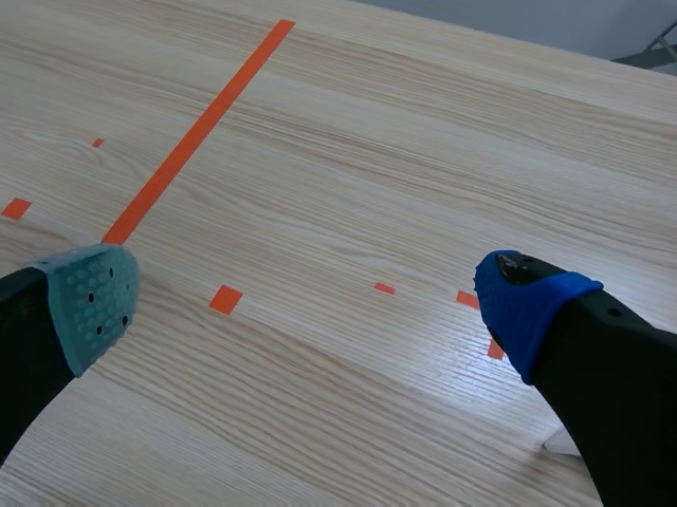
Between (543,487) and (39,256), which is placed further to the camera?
(39,256)

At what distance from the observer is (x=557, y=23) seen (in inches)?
47.17

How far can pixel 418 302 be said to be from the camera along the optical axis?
31.2cm

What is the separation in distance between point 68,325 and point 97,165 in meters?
0.348

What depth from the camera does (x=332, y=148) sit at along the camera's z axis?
0.382m

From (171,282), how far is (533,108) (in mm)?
369

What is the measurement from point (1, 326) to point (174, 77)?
1.387ft

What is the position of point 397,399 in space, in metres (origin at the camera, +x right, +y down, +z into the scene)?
(0.035, 0.101, 0.280)

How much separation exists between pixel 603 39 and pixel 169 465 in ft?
5.083

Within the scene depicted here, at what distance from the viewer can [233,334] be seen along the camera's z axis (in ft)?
0.990

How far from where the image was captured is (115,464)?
263mm

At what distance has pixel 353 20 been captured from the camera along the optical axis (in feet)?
1.542

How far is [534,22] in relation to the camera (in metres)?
1.194

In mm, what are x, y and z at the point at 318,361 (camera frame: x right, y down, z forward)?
(-19, 78, 292)

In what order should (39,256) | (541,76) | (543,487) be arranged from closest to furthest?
(543,487) < (39,256) < (541,76)

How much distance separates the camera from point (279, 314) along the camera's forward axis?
30.9 centimetres

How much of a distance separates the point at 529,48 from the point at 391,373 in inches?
15.04

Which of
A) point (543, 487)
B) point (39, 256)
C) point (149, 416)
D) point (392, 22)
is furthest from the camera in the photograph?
point (392, 22)

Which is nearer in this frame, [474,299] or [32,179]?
[474,299]

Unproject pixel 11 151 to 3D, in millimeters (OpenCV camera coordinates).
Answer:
(-316, -95, 386)

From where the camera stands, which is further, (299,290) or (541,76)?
(541,76)

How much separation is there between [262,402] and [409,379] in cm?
10.2

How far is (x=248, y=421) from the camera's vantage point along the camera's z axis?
27.4cm
